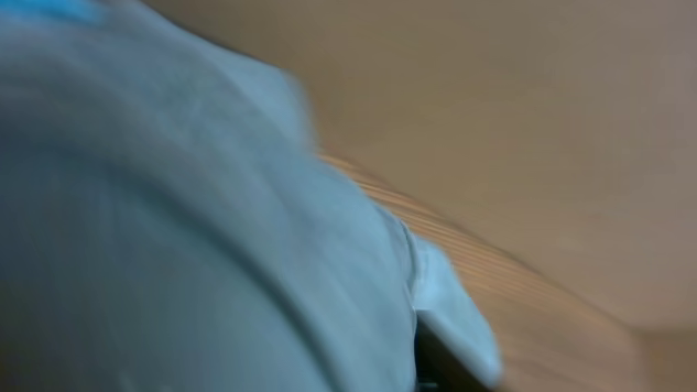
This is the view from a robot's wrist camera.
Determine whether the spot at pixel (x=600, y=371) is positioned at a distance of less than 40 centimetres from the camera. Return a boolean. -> False
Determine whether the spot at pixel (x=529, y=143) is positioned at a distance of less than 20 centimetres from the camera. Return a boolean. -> False
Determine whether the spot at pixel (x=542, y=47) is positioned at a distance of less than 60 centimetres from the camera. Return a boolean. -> True
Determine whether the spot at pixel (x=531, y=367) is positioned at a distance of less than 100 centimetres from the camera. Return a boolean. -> True
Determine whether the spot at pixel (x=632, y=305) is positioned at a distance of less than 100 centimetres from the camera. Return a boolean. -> True
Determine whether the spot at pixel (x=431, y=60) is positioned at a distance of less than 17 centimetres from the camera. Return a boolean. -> False
